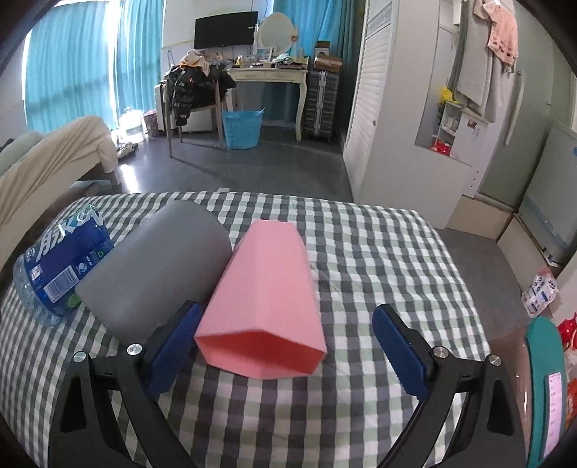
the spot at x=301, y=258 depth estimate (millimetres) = 133
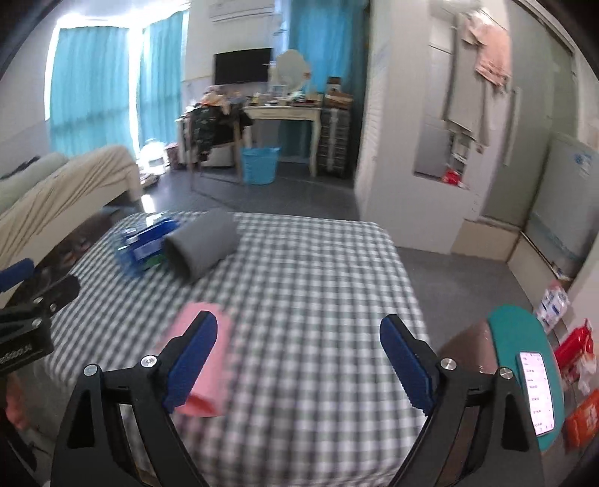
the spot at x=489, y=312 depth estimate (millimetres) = 892
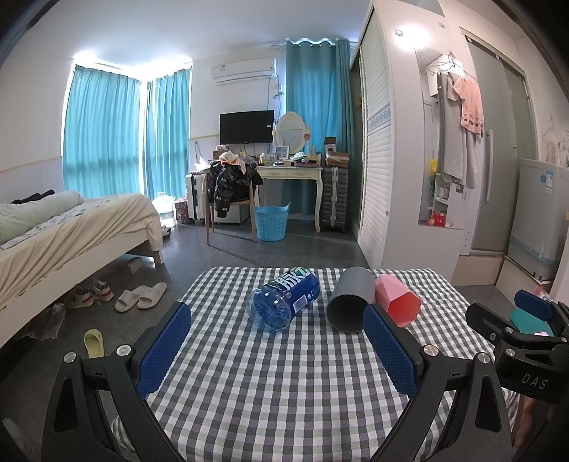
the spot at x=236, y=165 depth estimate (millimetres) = 1680
